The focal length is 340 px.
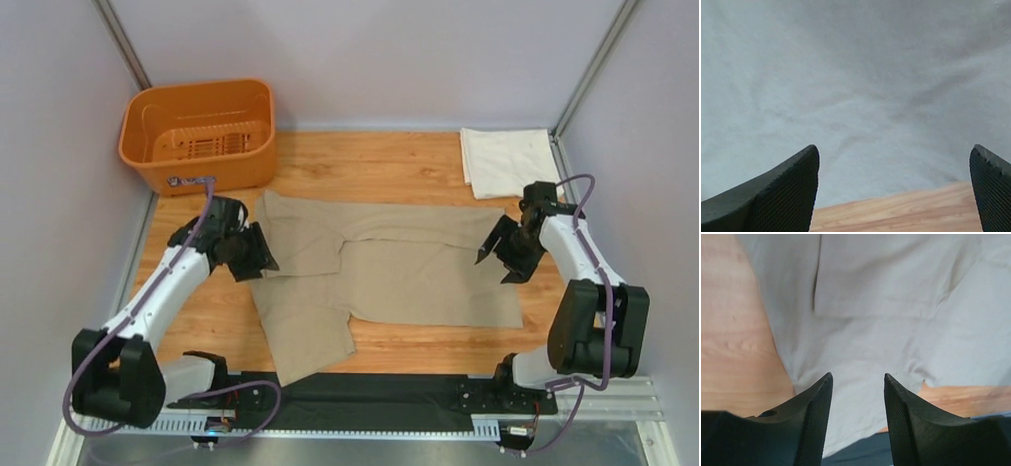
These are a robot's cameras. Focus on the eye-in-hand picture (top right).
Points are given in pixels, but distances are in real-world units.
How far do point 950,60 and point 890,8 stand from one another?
44 millimetres

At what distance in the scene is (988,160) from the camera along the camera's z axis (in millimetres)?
119

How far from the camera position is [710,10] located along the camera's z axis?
21.3cm

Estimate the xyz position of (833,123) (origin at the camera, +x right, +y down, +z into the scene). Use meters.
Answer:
(-0.016, 0.005, 0.252)

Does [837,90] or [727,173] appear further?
[727,173]

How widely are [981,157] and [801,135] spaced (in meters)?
0.17

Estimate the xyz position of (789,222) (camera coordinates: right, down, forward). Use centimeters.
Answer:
(-2.1, 3.4, 11.1)

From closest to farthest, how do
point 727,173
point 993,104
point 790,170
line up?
1. point 790,170
2. point 993,104
3. point 727,173

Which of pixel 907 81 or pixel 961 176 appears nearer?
pixel 907 81

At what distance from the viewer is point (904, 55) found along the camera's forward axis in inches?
7.54

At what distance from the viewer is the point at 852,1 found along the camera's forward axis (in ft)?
0.58

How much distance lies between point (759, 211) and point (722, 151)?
0.851 ft

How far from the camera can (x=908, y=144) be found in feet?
0.80

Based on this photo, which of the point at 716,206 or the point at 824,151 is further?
the point at 824,151

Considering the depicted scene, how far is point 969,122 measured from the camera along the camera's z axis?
0.21 m

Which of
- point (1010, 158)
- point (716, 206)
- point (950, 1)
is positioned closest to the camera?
point (716, 206)

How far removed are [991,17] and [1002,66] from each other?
3.0cm

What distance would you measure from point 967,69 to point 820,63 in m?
0.09

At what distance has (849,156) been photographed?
0.28 metres

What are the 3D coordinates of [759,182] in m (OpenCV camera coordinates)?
(-0.028, 0.020, 0.104)

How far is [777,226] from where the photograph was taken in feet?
0.33

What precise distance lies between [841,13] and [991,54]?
84mm

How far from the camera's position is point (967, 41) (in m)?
0.17
